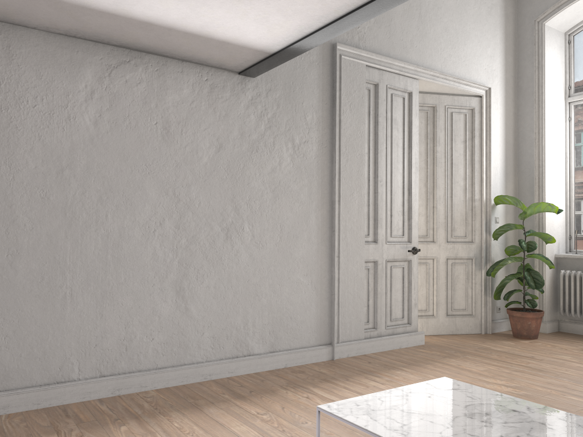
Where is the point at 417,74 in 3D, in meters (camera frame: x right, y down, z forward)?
(1.34, -1.57, 5.36)

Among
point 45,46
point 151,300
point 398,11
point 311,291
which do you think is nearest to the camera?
point 45,46

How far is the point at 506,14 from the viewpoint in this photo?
6.30 m

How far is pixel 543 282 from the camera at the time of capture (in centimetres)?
553

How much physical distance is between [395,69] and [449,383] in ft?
11.7

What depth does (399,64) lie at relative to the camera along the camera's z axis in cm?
517

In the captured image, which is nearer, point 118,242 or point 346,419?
point 346,419

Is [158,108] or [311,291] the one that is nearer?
[158,108]

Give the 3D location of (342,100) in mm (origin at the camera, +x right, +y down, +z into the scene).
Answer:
(482, -1158, 4772)

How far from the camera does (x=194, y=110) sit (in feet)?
12.9

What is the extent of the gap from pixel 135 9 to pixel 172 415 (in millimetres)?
2479

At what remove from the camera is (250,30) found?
3279mm

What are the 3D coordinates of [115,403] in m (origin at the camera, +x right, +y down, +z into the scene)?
(-1.17, 1.20, 3.36)

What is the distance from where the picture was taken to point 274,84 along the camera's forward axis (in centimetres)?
434

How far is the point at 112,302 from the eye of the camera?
355 centimetres

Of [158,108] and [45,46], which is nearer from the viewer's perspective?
[45,46]

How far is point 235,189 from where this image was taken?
411 cm

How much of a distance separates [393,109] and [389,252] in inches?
57.8

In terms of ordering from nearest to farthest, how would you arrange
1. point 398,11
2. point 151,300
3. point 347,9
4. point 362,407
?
1. point 362,407
2. point 347,9
3. point 151,300
4. point 398,11

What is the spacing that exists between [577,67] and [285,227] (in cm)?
454

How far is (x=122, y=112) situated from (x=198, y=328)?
171 cm

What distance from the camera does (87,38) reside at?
136 inches

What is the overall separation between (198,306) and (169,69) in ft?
5.97
